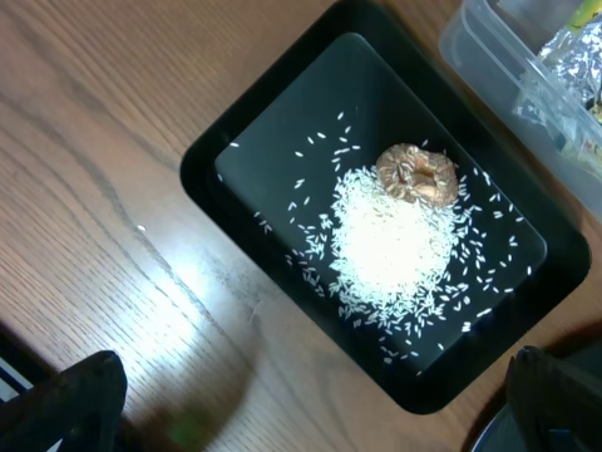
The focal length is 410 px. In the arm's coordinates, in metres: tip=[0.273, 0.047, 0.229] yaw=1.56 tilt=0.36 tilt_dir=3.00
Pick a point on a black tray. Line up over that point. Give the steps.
Black tray: pixel (355, 75)
Where the gripper would land: (301, 240)
Error right in the image ≈ 0.040 m
Error up in the image ≈ 0.129 m
Image right, in the arm's axes = (cos(yaw), sin(yaw)) = (cos(1.56), sin(1.56)) = (0.011, 1.000)
Image up, in the arm's axes = (-sin(yaw), cos(yaw)) = (-1.000, 0.011)
Move = error right · image right + error up · image up = 0.040 · (0.011, 1.000) + 0.129 · (-1.000, 0.011) = (-0.129, 0.041) m
New position = tip + move = (0.273, 0.047) + (-0.129, 0.041) = (0.144, 0.088) m
Length of the move = √((-0.129)² + 0.041²) = 0.135 m
Lined up to begin with (within 0.02 m)? 0.135 ≥ 0.02, so no
